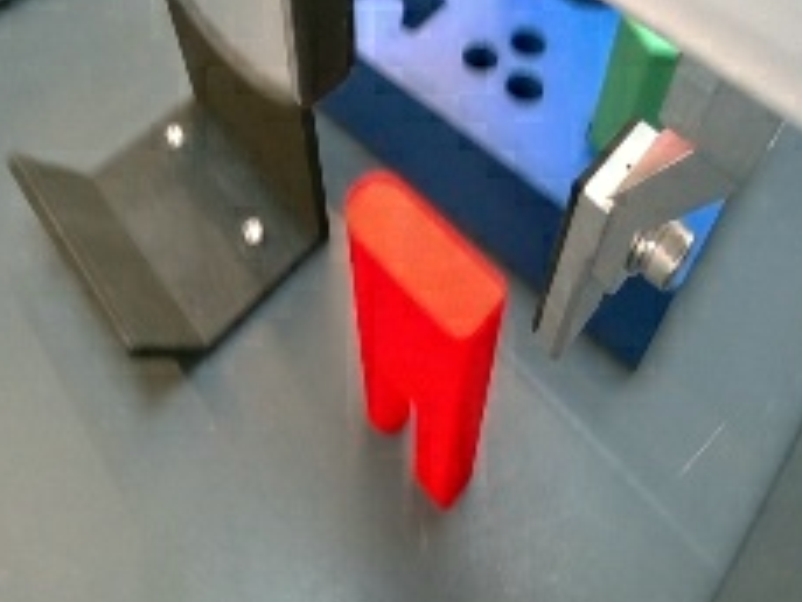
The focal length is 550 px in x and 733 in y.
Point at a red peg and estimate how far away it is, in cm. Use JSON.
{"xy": [429, 306], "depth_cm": 15.0}
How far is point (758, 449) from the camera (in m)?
0.234
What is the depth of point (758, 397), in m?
0.245
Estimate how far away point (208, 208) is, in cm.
29.2
